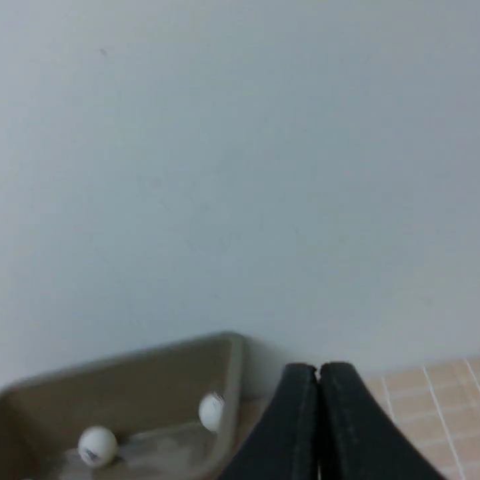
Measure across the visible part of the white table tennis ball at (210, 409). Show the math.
Physical size: about 3.8 cm
Edge pixels: (206, 428), (214, 393)
Size in the image = sqrt((214 - 206)^2 + (428 - 393)^2) = 36 px
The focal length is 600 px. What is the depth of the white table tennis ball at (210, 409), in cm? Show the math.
Distance = focal length * physical size / size in the image = 600 * 3.8 / 36 = 63.3 cm
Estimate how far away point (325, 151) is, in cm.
59.4
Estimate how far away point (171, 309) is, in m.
0.679
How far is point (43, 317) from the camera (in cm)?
69.1
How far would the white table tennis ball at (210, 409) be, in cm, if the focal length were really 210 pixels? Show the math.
Distance = focal length * physical size / size in the image = 210 * 3.8 / 36 = 22.2 cm
